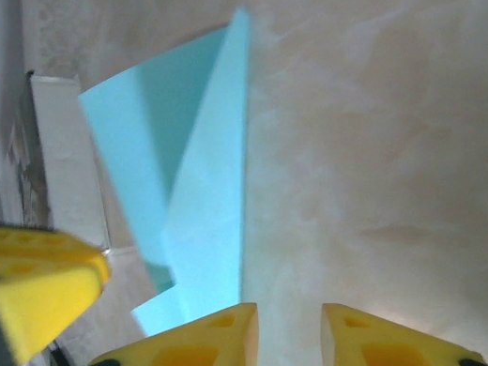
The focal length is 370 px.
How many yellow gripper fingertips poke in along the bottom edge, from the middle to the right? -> Two
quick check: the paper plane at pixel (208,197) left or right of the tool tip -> left
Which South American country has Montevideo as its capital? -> Montevideo is the capital of Uruguay.
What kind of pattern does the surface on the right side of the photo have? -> It has a mottled, marble-like pattern in beige and grey.
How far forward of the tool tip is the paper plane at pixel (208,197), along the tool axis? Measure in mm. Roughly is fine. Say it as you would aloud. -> seventy-six millimetres
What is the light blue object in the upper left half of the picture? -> A folded piece of paper
